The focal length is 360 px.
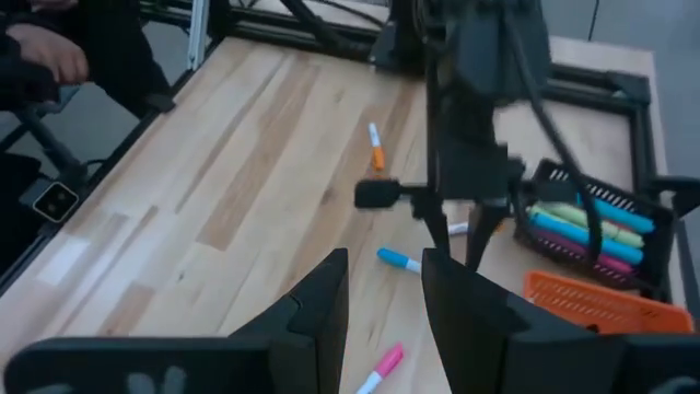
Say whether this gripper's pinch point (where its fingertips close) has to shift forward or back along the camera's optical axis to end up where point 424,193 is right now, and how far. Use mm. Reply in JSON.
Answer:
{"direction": "forward", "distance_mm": 206}

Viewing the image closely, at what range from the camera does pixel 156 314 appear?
0.410 meters

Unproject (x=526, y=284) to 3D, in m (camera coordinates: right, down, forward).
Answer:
(0.178, 0.087, 0.359)

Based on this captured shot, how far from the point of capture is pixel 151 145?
0.547 metres

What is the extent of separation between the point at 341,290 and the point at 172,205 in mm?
474

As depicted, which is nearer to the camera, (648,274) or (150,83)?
(648,274)

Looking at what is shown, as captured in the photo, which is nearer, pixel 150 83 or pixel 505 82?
pixel 505 82

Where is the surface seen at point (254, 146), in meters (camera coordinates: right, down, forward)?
(-0.147, -0.079, 0.540)

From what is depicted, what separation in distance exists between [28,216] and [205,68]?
0.349 meters

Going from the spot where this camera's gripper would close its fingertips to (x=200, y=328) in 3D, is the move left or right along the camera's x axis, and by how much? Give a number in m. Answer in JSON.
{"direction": "left", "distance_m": 0.181}

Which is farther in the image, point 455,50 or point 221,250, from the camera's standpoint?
point 221,250

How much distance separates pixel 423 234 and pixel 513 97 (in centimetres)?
25.7

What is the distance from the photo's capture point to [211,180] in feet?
1.669

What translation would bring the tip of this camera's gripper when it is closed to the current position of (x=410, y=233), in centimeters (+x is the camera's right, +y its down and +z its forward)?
(6.6, 2.7, 34.6)

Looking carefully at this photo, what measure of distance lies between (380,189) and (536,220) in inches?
8.85

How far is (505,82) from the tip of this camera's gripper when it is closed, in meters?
0.167

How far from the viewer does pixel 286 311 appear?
0.220 feet

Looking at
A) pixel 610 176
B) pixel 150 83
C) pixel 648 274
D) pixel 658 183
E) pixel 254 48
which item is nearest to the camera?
pixel 648 274

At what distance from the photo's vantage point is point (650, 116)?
524mm

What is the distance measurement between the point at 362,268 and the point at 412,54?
370 millimetres

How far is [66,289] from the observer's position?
0.429 meters

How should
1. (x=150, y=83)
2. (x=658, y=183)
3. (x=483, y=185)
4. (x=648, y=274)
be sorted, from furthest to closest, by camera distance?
(x=150, y=83), (x=658, y=183), (x=648, y=274), (x=483, y=185)

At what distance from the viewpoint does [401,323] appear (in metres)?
0.398

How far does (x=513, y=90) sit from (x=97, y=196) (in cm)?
54.1

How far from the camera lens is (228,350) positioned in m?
0.036

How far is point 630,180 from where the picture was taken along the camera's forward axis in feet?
1.598

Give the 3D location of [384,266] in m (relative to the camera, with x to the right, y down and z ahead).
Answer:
(0.041, 0.083, 0.433)
